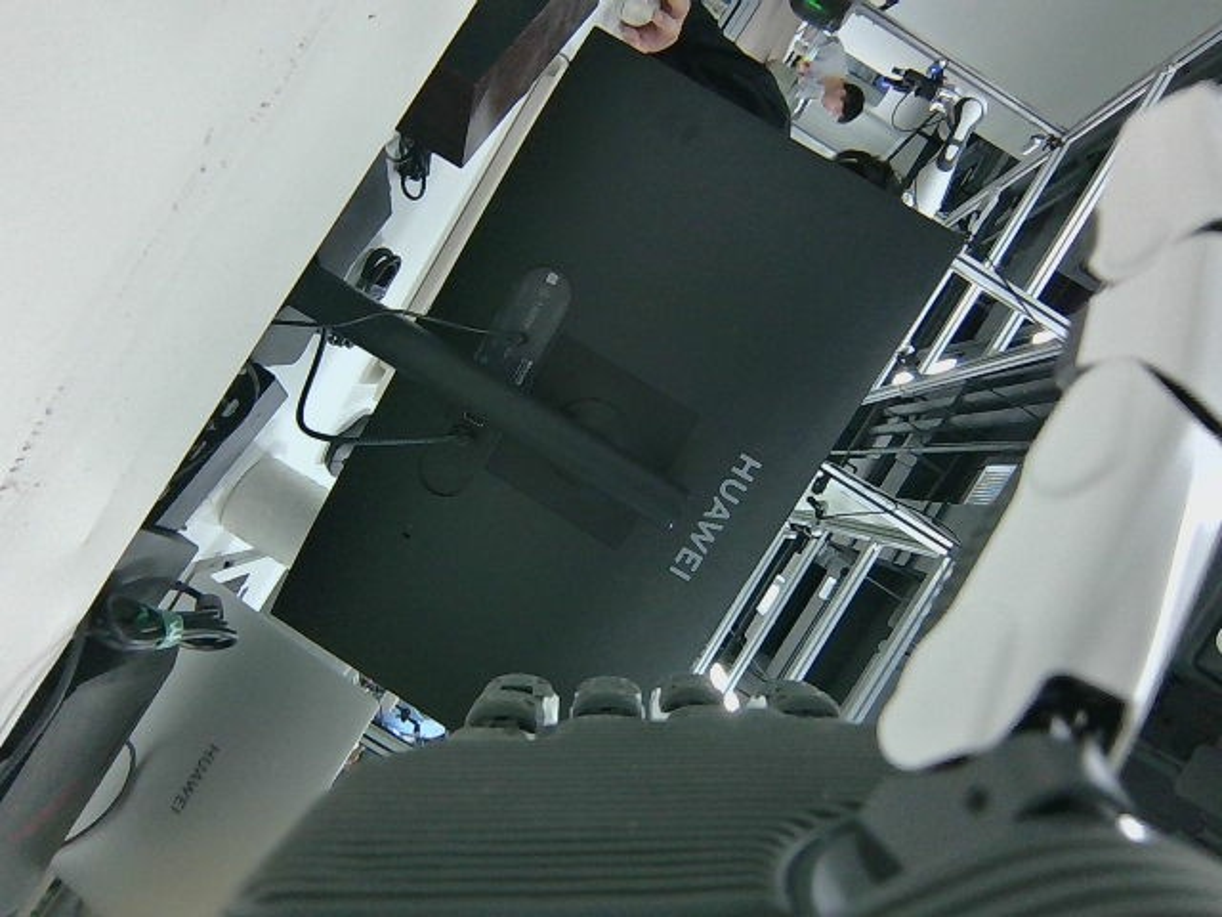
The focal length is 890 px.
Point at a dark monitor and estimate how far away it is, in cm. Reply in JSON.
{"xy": [745, 281], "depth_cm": 65.2}
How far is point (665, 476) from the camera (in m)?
0.607
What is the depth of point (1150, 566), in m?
0.100
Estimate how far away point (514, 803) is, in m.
0.115
